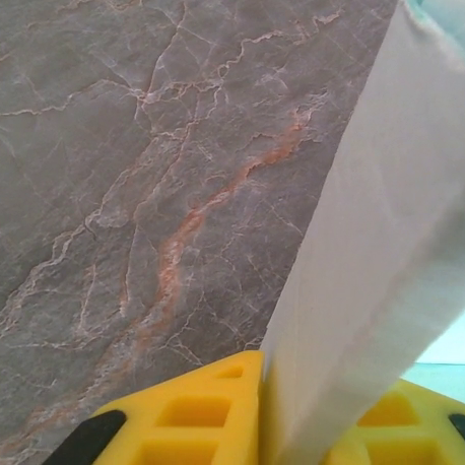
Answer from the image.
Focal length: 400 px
**Question:** How close are the fingertips to the paper box at (417, 231), distance-wise, in centimeters? Round it.
**Answer:** about 6 centimetres

